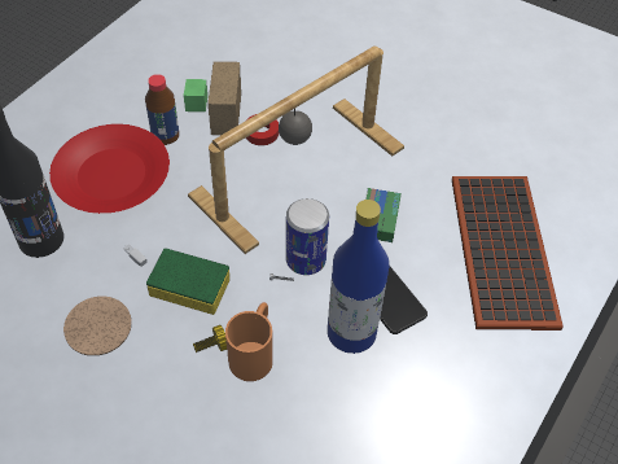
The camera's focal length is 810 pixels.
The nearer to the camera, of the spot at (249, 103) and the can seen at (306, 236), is the can seen at (306, 236).
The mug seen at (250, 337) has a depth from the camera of 122cm.
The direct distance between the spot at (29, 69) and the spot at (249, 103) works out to 128cm.
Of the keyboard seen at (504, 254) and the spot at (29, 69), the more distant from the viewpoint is the spot at (29, 69).
